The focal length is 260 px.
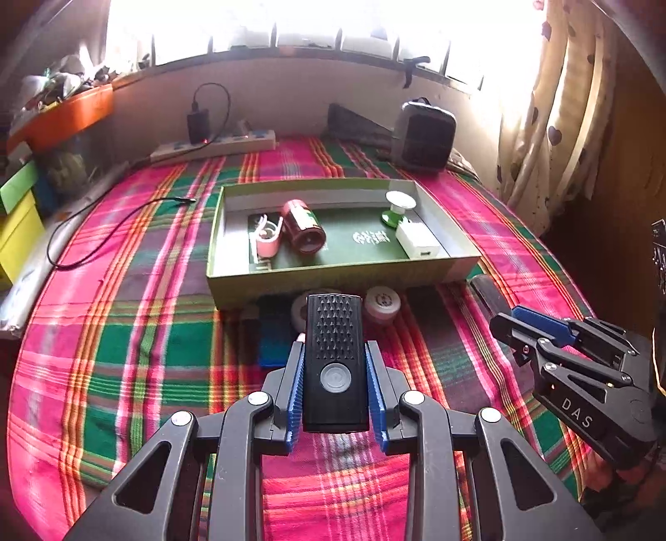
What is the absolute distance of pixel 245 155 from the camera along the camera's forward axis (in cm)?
41.4

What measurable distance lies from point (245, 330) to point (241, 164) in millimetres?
322

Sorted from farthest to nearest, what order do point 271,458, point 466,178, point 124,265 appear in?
point 466,178, point 124,265, point 271,458

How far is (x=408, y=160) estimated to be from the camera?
16.30 inches

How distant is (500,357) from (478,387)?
0.042m

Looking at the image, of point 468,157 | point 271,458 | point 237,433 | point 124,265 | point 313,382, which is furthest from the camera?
point 468,157

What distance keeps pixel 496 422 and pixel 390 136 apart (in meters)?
0.575

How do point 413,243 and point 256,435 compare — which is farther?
point 413,243

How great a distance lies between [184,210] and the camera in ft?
0.903

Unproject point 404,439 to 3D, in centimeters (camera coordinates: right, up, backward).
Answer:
(2.1, -4.7, -6.4)

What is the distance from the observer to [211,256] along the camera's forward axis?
0.580 feet

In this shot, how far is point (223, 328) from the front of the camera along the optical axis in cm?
17.7

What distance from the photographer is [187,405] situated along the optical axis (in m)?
0.134

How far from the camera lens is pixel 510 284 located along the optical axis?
0.819 feet

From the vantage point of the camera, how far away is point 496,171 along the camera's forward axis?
0.525 meters

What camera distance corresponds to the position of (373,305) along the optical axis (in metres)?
0.186

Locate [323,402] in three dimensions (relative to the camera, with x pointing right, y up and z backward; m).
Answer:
(-0.004, -0.048, -0.095)

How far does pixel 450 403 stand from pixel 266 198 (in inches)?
10.68

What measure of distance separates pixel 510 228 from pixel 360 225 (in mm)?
278

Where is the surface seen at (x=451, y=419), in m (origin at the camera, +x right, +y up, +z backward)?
(0.039, -0.045, -0.069)

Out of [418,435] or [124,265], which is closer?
[418,435]

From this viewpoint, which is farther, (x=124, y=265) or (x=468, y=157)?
(x=468, y=157)
